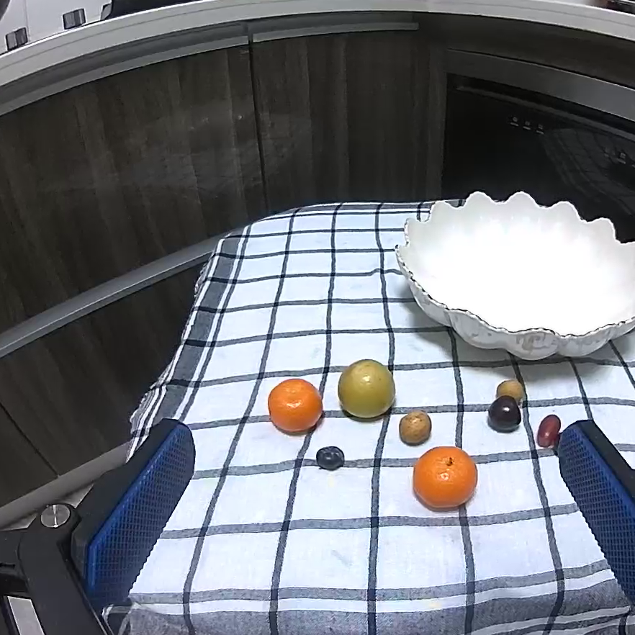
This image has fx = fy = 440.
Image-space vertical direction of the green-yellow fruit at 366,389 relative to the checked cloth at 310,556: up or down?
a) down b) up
b) up
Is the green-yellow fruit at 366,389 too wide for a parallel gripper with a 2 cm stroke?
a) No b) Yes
b) Yes
